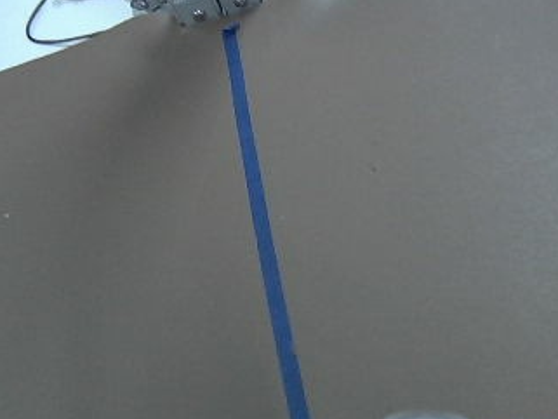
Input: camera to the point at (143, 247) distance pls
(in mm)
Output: ~502 millimeters
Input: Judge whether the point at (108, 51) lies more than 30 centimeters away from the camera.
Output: Yes
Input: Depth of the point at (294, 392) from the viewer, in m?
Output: ~0.411 meters
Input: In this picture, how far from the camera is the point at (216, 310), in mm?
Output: ~456 millimeters
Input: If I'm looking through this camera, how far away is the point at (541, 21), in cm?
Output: ~50.6 centimeters
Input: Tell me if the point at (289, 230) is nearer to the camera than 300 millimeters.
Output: No
